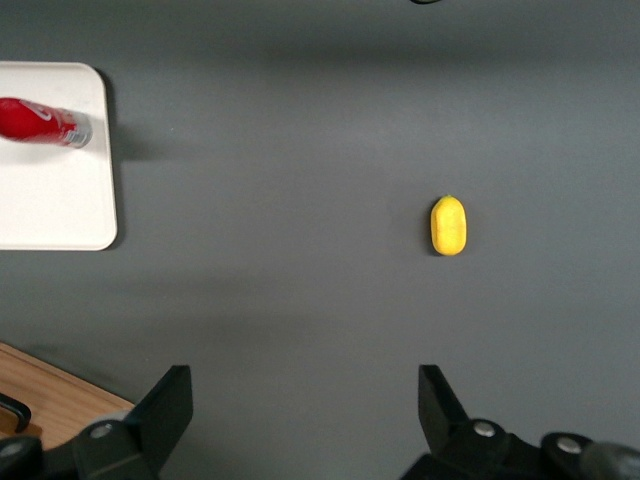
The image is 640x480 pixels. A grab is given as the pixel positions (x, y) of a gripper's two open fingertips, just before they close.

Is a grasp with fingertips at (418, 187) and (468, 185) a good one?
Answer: No

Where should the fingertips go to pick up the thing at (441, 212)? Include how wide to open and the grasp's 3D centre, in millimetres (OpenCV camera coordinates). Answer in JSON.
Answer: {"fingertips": [[414, 227], [473, 220]], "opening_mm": 89, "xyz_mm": [177, -24, 569]}

